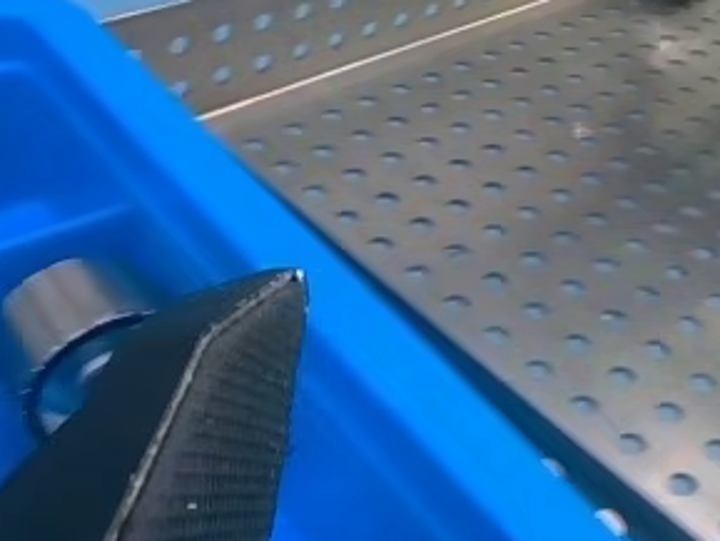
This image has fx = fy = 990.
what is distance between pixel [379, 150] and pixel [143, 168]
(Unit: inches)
4.7 inches.
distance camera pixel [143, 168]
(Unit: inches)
7.7 inches.
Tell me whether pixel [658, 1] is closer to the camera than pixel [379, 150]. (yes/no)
No.
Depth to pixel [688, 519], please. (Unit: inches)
8.1 inches.
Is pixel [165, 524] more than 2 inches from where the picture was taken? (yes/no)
Yes.
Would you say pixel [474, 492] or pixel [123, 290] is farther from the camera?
Pixel [123, 290].
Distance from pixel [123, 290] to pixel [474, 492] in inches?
3.3 inches.
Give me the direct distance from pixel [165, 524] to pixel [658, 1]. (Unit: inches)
15.1 inches.
